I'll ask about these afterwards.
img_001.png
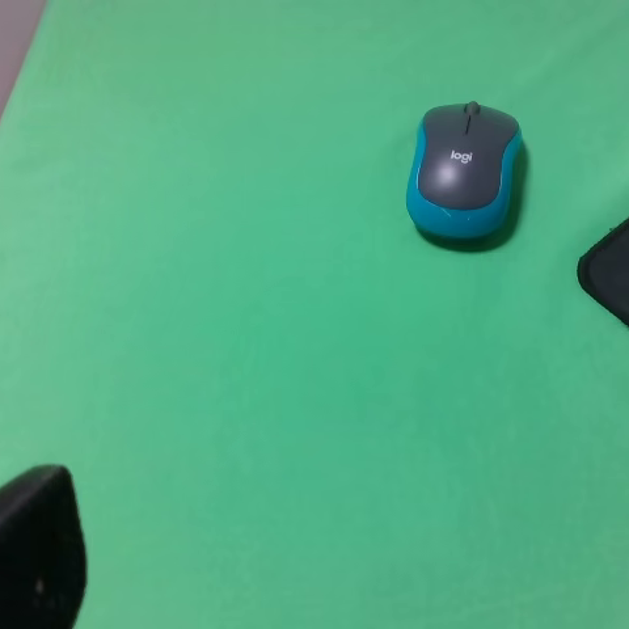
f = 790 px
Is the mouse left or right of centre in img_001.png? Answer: right
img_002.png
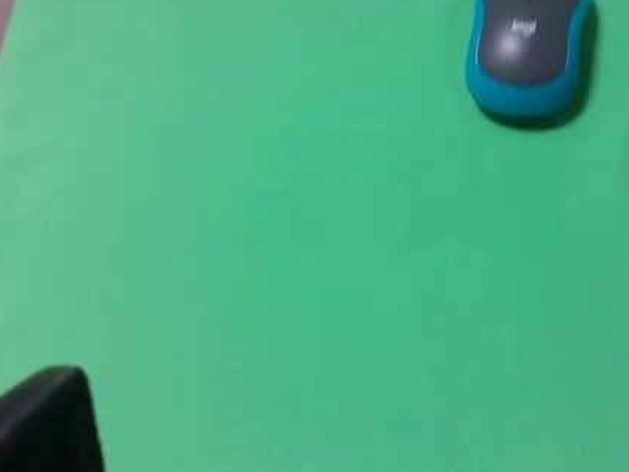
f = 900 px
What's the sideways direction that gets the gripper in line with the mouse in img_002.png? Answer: right
